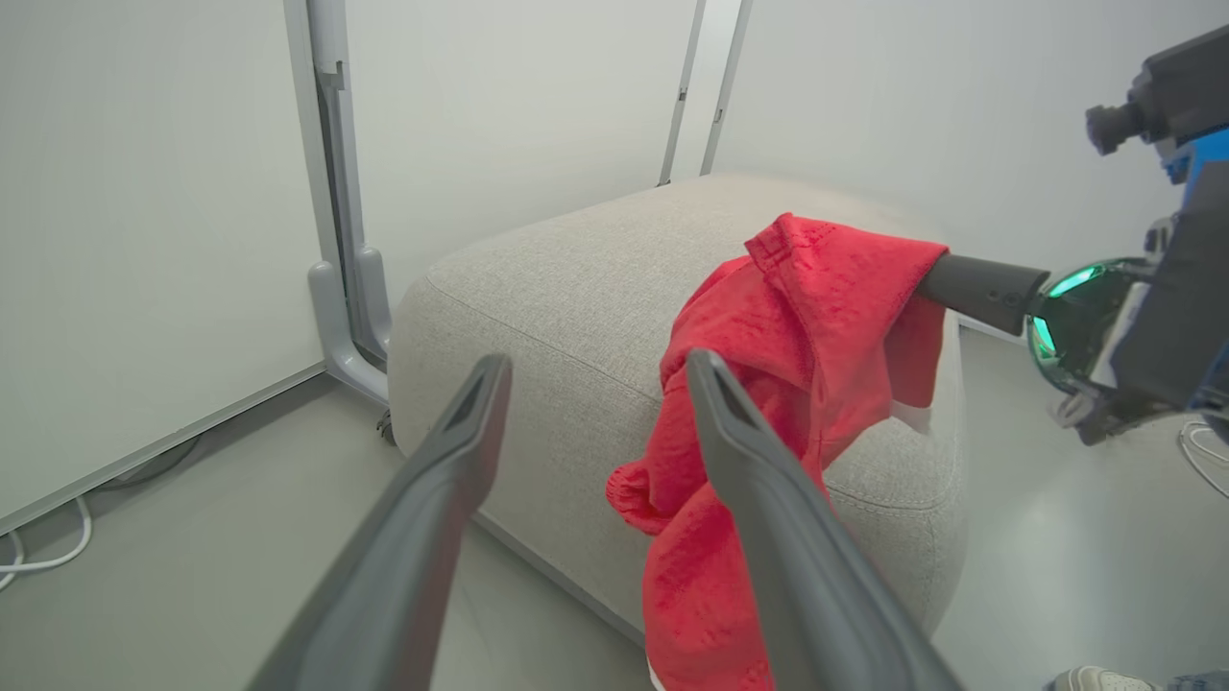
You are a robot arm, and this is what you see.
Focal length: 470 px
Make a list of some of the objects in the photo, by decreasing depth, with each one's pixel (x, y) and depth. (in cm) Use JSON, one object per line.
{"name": "white partition board", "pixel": [967, 116], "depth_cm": 104.4}
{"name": "white partition board", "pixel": [475, 120], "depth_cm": 80.4}
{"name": "beige fabric ottoman", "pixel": [584, 304], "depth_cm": 43.0}

